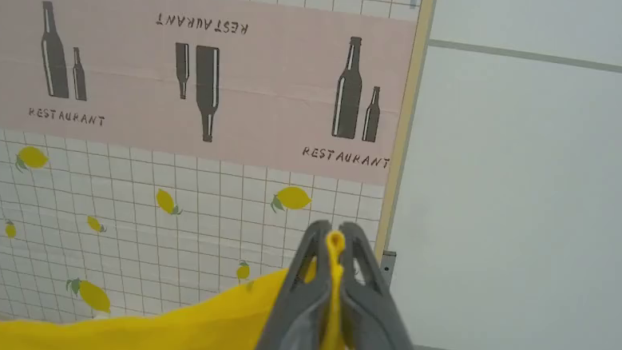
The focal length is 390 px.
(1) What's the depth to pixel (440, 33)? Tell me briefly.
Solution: The distance from the camera to pixel (440, 33) is 835 mm.
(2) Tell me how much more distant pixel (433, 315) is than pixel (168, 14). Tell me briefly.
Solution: The range offset of pixel (433, 315) beyond pixel (168, 14) is 318 mm.
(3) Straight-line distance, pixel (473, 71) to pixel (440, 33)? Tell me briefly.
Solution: Straight-line distance, pixel (473, 71) to pixel (440, 33): 110 mm.
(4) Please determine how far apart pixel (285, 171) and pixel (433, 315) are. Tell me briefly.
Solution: Measured point to point, pixel (285, 171) and pixel (433, 315) are 607 mm apart.
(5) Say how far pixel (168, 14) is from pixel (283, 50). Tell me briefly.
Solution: The Euclidean distance from pixel (168, 14) to pixel (283, 50) measures 222 mm.
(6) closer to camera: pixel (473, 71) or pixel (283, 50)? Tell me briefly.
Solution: Of pixel (283, 50) and pixel (473, 71), the one nearer the lens is pixel (283, 50).
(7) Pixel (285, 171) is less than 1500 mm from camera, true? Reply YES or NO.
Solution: YES.
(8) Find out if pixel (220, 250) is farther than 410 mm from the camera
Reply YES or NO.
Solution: YES.
